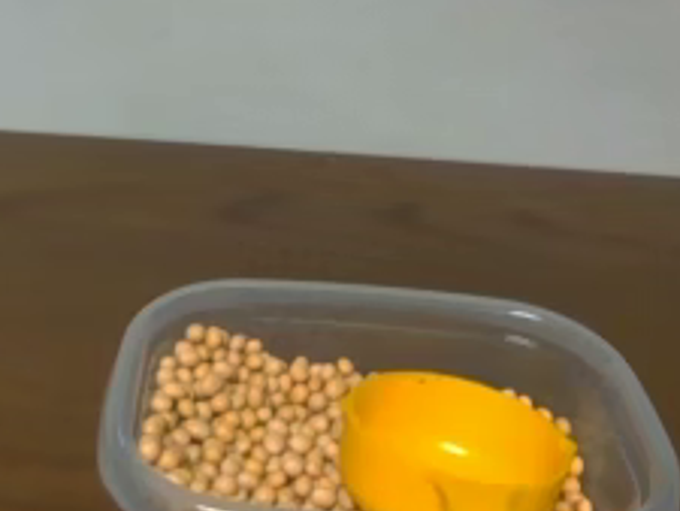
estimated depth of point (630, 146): 65.5 cm
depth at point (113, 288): 46.0 cm
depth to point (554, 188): 62.5 cm
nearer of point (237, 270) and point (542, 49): point (237, 270)
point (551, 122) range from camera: 64.1 cm
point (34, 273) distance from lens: 46.2 cm
